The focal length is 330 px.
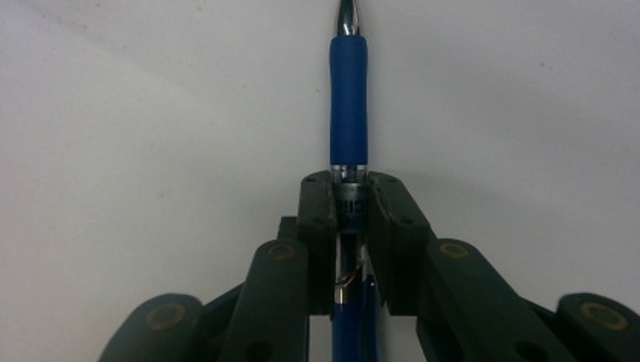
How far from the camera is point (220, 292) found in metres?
0.118

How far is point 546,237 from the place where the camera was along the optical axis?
0.105 m

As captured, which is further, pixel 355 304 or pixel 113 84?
pixel 113 84

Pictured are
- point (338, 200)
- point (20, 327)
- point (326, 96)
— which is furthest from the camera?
point (20, 327)

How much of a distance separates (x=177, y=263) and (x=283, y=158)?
5.4 cm

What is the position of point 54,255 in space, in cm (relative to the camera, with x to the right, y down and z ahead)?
(-9.9, 2.8, 12.3)

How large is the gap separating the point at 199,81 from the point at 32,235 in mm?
87

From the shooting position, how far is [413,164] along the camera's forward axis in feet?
0.350

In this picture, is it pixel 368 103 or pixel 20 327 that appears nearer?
pixel 368 103

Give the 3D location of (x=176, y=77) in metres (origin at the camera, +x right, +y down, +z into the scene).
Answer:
(-0.049, -0.035, 0.112)

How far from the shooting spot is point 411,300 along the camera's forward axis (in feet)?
0.245

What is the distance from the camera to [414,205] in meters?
0.077

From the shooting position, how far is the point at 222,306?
6.3 cm

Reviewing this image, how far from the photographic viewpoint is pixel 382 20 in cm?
10.4

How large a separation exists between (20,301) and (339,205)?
0.435 feet

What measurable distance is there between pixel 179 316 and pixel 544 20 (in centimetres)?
12.3

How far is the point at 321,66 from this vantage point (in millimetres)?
107

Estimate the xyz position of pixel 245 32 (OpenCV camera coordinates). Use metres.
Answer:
(-0.025, -0.049, 0.108)

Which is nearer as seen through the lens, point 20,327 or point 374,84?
point 374,84

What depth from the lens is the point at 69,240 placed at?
0.122 meters

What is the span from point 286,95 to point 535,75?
3.04 inches

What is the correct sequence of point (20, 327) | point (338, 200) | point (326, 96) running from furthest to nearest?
1. point (20, 327)
2. point (326, 96)
3. point (338, 200)
